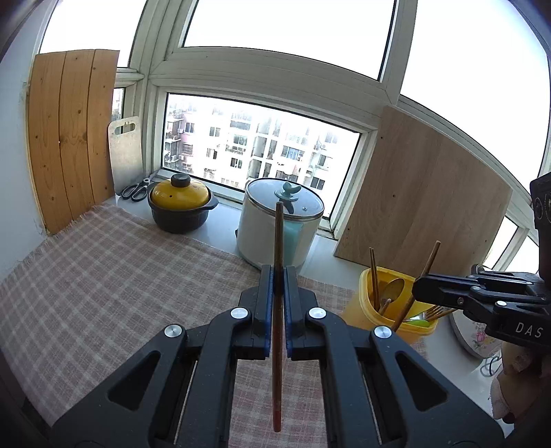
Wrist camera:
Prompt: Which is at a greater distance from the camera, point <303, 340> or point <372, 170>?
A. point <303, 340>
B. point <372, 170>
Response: B. point <372, 170>

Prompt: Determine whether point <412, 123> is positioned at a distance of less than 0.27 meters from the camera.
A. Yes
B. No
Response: B. No

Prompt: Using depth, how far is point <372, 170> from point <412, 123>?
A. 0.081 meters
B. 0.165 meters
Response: B. 0.165 meters

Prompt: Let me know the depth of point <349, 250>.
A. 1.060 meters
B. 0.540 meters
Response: B. 0.540 meters

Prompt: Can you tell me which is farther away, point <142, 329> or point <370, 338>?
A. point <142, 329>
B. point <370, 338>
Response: A. point <142, 329>

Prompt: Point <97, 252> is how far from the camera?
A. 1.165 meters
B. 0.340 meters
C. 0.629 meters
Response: B. 0.340 meters

